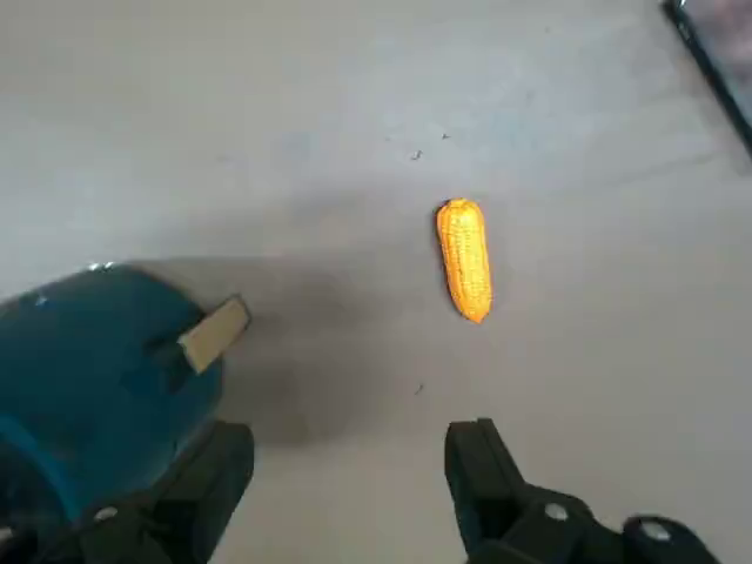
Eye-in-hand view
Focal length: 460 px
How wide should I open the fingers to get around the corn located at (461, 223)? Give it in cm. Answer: 4.4 cm or so.
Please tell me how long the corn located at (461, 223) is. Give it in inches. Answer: close to 5.1 in
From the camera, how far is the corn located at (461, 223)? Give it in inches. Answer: 17.7 in or so.
